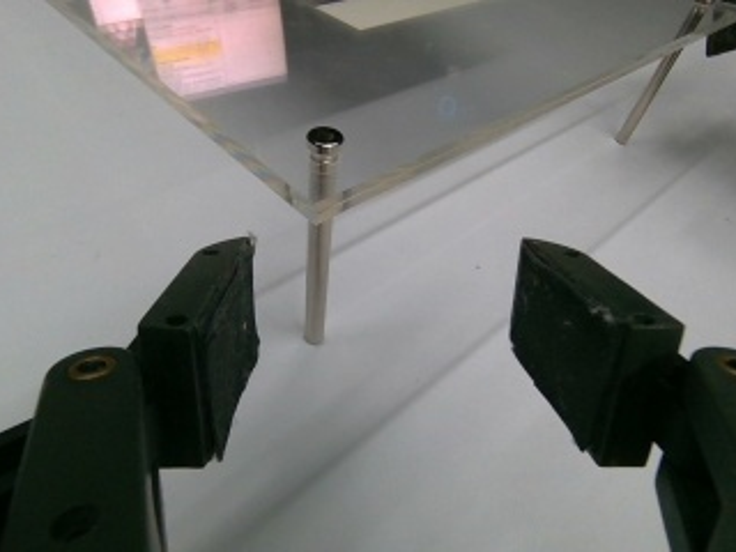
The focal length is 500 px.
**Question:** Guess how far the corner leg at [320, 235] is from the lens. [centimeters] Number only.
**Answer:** 12.0

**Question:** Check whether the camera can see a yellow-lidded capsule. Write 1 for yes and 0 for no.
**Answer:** 0

